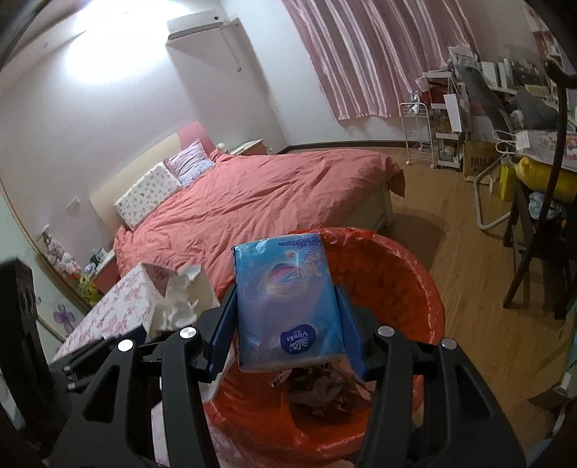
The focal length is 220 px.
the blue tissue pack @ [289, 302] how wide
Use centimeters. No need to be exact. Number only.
5
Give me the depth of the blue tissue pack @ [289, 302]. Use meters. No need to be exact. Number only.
0.10
